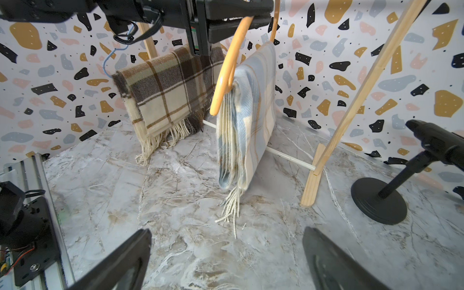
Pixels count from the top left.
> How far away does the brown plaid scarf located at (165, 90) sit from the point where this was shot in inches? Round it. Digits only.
18
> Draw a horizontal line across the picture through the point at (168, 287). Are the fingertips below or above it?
above
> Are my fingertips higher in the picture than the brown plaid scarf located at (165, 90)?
no
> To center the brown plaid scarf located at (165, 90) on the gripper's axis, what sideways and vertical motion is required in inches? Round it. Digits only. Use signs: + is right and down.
-7, 0
